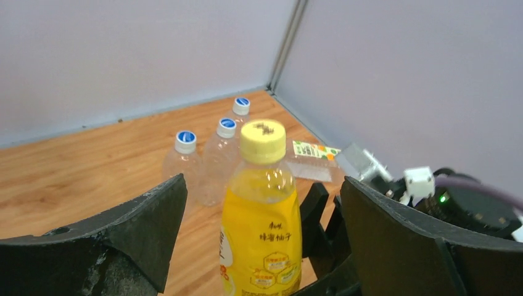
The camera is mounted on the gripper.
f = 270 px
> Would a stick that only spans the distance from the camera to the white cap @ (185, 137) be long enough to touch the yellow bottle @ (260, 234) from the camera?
yes
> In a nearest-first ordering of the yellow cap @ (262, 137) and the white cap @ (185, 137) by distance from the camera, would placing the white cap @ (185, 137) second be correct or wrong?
correct
